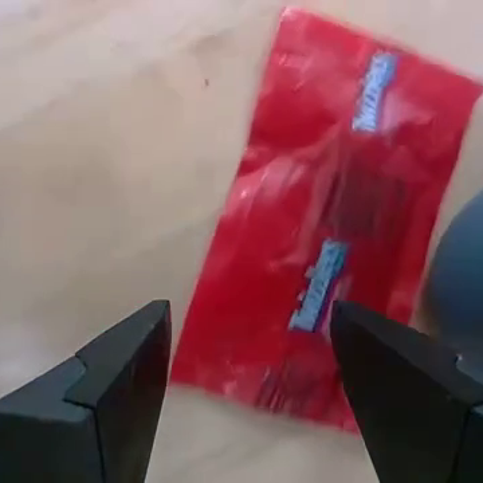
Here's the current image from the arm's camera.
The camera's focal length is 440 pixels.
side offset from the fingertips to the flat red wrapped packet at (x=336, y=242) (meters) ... 0.025 to the right
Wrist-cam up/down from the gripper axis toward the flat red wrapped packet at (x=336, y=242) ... up
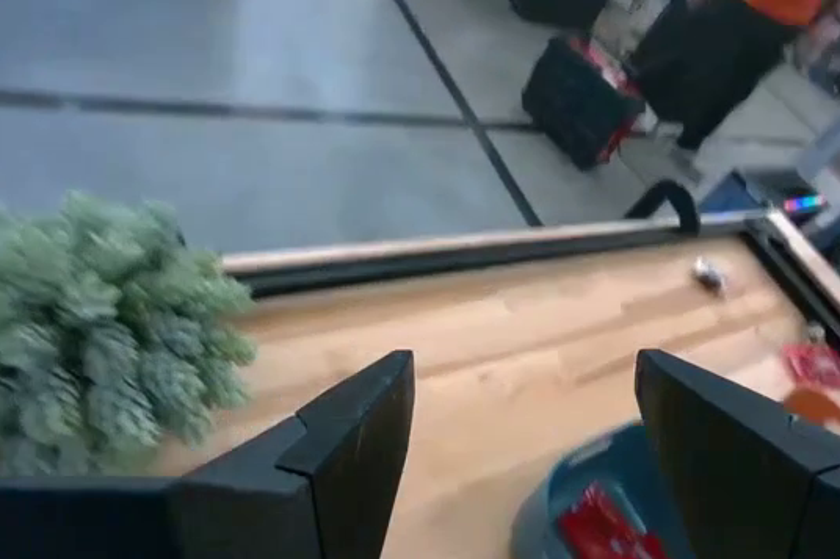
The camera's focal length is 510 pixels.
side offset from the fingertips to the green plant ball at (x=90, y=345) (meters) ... 0.183 to the left
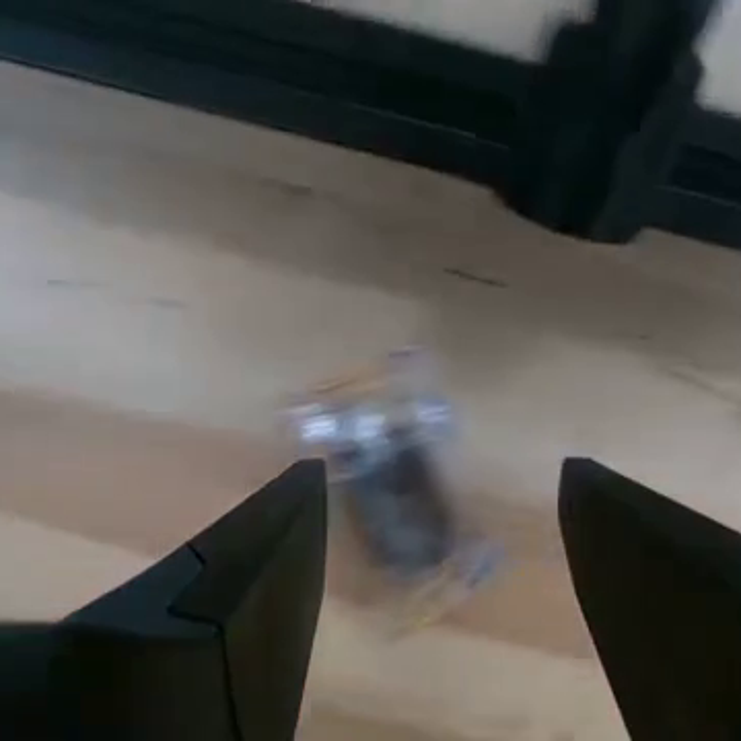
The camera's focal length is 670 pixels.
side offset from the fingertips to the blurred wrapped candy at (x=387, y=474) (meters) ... 0.011 to the left
